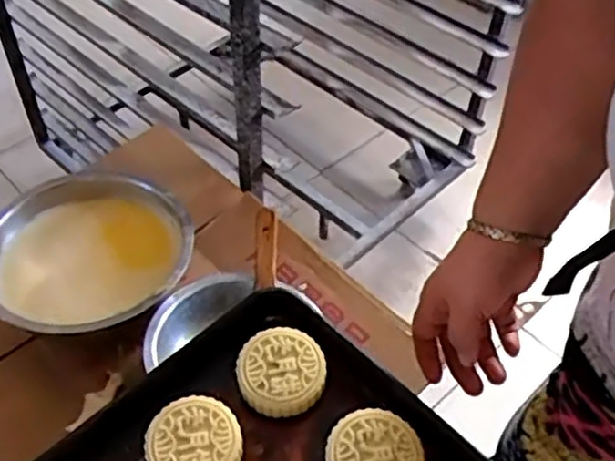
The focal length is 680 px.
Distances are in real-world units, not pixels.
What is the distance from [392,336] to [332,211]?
2.604 ft

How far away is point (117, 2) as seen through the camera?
41.18 inches

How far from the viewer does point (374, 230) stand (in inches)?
55.31

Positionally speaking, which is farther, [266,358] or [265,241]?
[265,241]

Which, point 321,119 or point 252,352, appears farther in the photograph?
point 321,119

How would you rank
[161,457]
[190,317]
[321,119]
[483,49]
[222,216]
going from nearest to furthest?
[161,457], [190,317], [222,216], [483,49], [321,119]

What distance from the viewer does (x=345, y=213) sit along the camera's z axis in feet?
5.041

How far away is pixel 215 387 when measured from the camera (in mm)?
563

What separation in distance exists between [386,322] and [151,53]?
1.271 meters

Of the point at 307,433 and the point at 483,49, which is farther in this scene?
the point at 483,49

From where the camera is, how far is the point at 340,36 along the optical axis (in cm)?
152.8

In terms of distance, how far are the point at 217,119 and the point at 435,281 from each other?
0.546m

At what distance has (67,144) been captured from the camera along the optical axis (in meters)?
1.567

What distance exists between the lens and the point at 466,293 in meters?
0.536

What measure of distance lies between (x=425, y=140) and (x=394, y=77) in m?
0.159

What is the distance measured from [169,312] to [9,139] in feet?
4.496

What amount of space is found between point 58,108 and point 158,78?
613 millimetres

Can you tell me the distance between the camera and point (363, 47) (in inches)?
60.87

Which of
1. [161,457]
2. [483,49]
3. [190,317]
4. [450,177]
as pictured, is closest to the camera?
[161,457]

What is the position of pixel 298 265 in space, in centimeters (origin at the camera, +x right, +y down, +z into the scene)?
(-1.1, 4.1, 80.6)

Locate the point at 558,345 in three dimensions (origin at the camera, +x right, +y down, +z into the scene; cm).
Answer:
(48.3, 22.3, 134.6)

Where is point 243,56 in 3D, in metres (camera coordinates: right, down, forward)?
(-0.074, -0.201, 0.787)

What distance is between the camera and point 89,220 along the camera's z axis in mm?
813
